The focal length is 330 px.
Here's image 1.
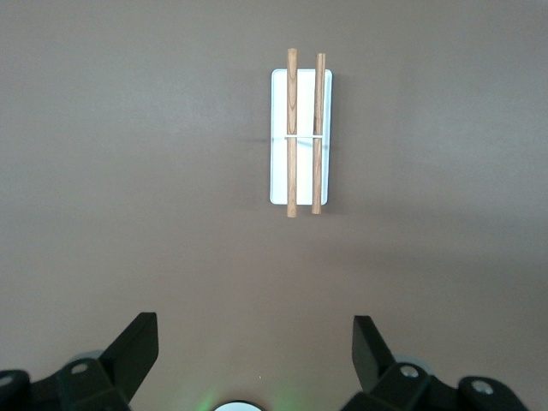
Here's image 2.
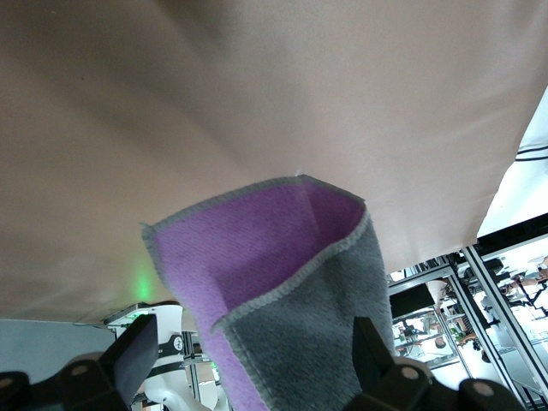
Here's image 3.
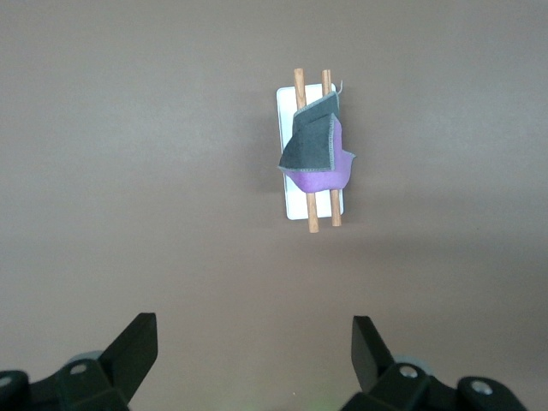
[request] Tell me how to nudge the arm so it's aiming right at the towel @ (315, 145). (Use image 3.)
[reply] That's 6.5 centimetres to the right and 12.6 centimetres up.
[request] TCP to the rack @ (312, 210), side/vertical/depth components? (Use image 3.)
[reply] 6.3 centimetres to the right, 3.1 centimetres up and 34.4 centimetres forward, gripper frame.
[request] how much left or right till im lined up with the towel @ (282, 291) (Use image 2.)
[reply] 1.3 centimetres to the right to line up with the towel @ (282, 291).
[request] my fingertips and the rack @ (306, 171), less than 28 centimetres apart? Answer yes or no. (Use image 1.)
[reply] no
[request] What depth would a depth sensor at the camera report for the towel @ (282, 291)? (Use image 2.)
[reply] It's 17.4 centimetres away.
